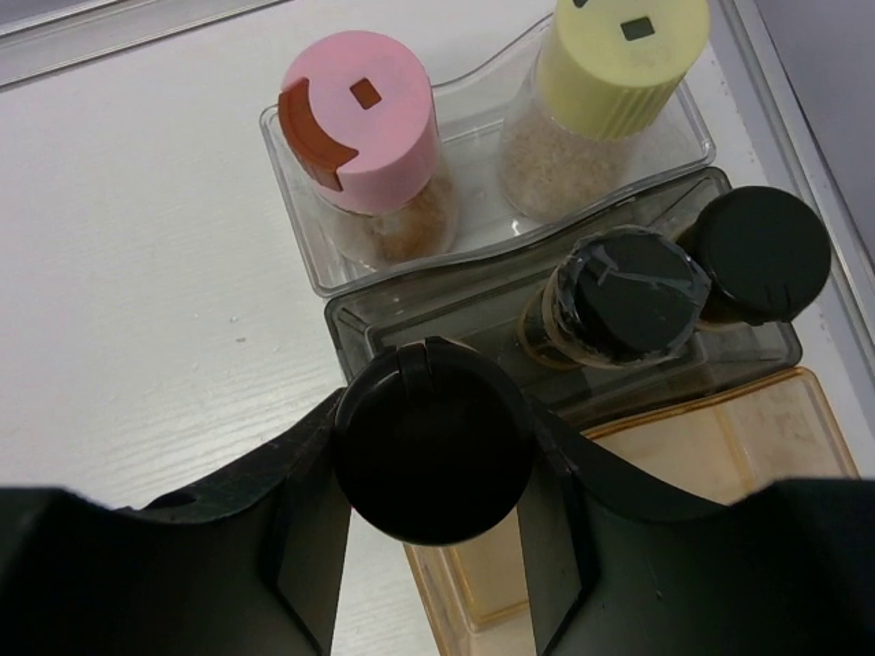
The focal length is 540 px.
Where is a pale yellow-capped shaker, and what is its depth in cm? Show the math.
Pixel: (615, 55)
Opposite edges: (536, 71), (688, 71)
Size in the image = 688 - 536 = 152 px
Real size ~ 4.8 cm
Distance = focal length * real size / size in the image = 540 * 4.8 / 152 = 17.1 cm
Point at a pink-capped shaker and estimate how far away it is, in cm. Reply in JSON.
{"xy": [362, 123], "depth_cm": 15.6}
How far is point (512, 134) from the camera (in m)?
0.225
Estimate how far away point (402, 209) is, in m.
0.204
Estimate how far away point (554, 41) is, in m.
0.164
